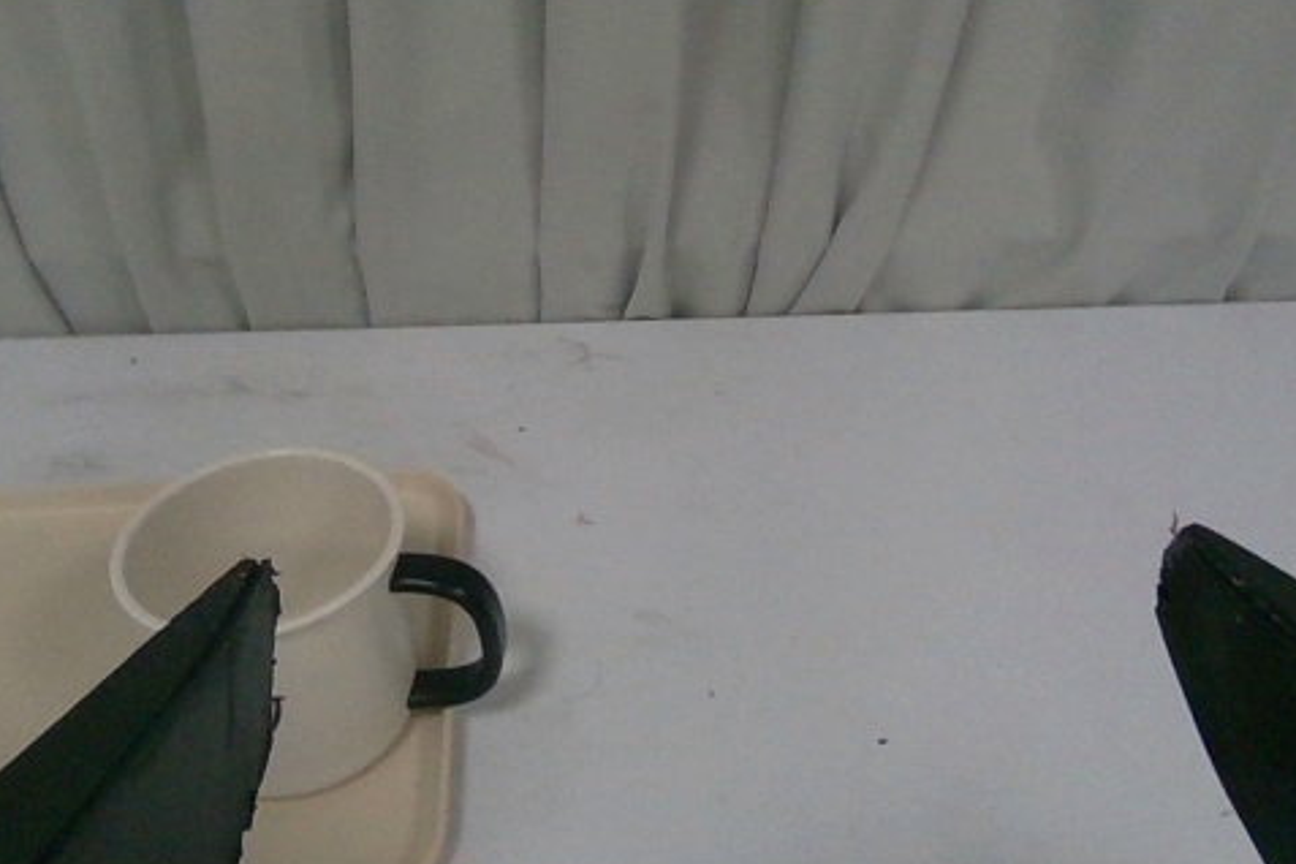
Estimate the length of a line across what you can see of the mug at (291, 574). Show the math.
Real span ~ 11.6 cm
Opposite edges: (212, 469), (404, 726)
Span in the image = sqrt((404 - 212)**2 + (726 - 469)**2) = 321 px
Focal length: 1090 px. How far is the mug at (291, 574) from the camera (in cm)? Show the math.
Depth = focal length * real span / span in the image = 1090 * 11.6 / 321 = 39.4 cm
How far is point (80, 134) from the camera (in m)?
0.564
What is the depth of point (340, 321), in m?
0.649
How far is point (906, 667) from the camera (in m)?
0.429
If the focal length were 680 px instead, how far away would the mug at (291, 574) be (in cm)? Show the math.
Depth = focal length * real span / span in the image = 680 * 11.6 / 321 = 24.6 cm
